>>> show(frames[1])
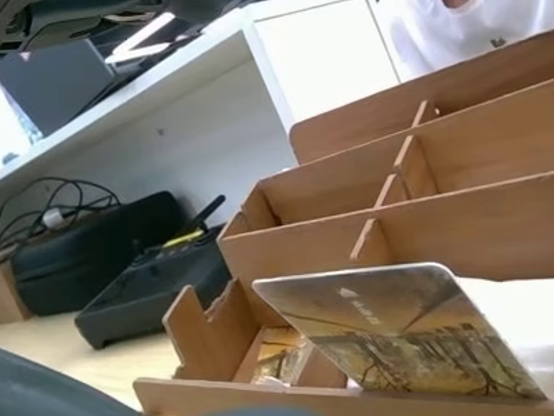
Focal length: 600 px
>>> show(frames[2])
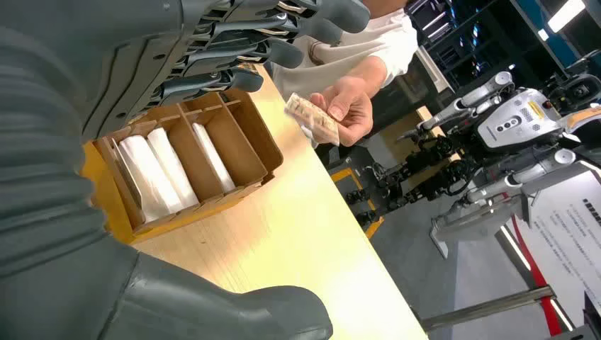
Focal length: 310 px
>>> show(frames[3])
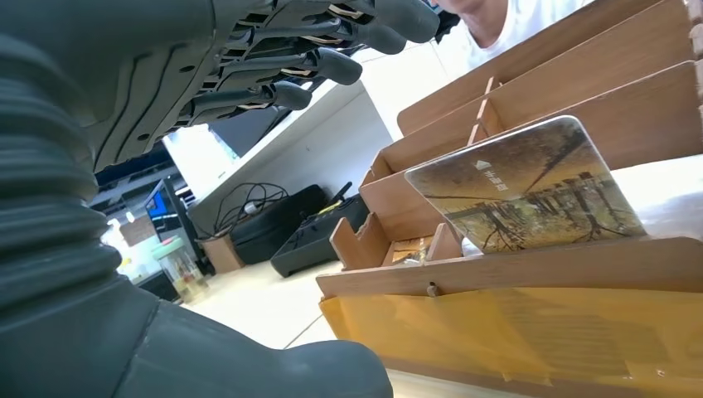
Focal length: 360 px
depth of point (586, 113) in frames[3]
Approximately 14.6 cm.
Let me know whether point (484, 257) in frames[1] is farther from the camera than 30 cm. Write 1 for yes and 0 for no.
0
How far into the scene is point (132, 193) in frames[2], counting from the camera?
Approximately 26.9 cm.
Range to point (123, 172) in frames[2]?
Approximately 26.9 cm.
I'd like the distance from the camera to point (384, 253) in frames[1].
Approximately 20.9 cm.
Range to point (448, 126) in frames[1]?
Approximately 22.8 cm.
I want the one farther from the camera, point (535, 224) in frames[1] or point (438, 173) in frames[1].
Point (438, 173) in frames[1].
